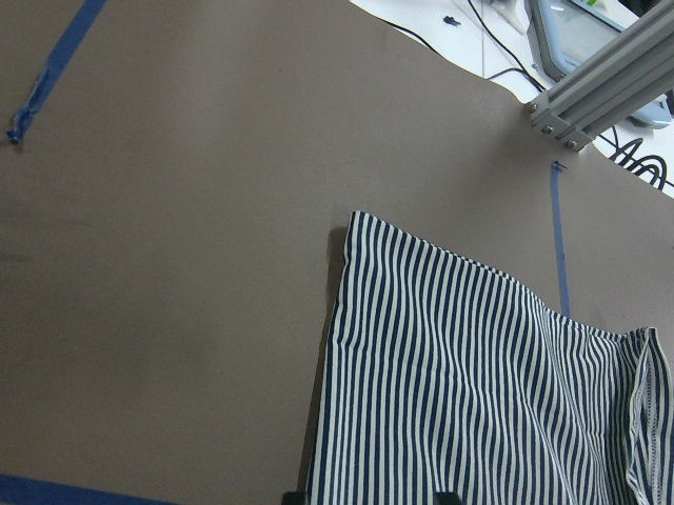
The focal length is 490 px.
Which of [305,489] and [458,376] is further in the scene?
[458,376]

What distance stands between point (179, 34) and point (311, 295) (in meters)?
0.193

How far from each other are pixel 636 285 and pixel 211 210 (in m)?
0.406

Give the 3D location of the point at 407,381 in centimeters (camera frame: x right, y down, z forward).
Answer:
(4.2, 7.7, 29.9)

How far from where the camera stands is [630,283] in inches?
18.19

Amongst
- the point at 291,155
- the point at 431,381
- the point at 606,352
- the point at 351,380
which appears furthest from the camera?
the point at 606,352

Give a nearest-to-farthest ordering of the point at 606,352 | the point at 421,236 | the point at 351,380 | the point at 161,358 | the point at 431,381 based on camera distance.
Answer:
the point at 161,358, the point at 351,380, the point at 431,381, the point at 421,236, the point at 606,352

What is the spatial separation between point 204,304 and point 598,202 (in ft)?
1.350

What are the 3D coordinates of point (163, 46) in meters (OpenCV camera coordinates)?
(-0.111, -0.133, 0.312)

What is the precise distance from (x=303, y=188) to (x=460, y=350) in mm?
150

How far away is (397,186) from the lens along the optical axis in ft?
1.195

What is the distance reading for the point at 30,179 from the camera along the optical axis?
0.242m

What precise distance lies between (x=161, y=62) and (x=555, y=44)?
68.0 centimetres

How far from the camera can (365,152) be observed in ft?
1.188

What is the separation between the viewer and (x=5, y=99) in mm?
252

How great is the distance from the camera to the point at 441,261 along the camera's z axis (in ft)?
1.128

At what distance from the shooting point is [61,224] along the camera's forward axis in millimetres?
241

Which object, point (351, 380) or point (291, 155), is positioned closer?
point (351, 380)

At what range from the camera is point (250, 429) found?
246 millimetres

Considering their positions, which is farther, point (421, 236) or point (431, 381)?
point (421, 236)

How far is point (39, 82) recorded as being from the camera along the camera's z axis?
10.37 inches

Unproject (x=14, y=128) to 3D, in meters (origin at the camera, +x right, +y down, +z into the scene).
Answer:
(-0.164, -0.064, 0.248)

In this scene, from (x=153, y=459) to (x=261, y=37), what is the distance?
0.940 feet
